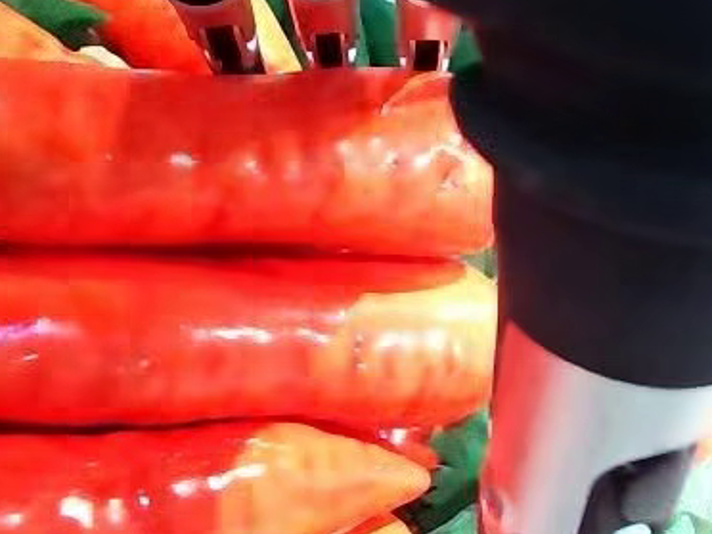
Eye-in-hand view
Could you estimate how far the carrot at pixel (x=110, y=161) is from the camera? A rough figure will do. Relative to the camera, the carrot at pixel (x=110, y=161) sits at a depth of 4 inches.
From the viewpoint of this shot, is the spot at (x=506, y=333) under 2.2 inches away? No.
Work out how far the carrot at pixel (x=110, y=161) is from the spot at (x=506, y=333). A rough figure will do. A string stretched from the carrot at pixel (x=110, y=161) to the spot at (x=506, y=333) would measure 3 inches.
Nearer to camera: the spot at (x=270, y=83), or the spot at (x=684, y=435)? When the spot at (x=270, y=83) and the spot at (x=684, y=435) are compared by distance to the camera, the closer is the spot at (x=684, y=435).
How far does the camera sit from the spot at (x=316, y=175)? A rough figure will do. The image puts the spot at (x=316, y=175) at a depth of 4 inches.
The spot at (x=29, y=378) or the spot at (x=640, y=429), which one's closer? Between the spot at (x=640, y=429) and the spot at (x=29, y=378), the one that comes first in depth is the spot at (x=640, y=429).
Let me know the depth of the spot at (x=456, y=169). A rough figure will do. From the viewpoint of this photo, the spot at (x=456, y=169) is 5 inches away.
